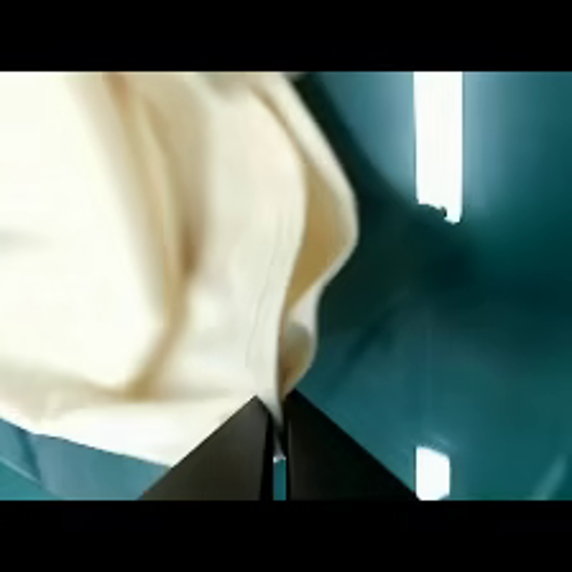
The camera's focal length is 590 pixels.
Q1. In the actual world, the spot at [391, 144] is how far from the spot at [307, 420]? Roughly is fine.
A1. approximately 9 centimetres

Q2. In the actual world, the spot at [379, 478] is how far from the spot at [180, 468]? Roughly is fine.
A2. approximately 4 centimetres

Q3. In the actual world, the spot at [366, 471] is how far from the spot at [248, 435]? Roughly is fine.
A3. approximately 3 centimetres

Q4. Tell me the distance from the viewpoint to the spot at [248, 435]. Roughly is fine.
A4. approximately 13 centimetres

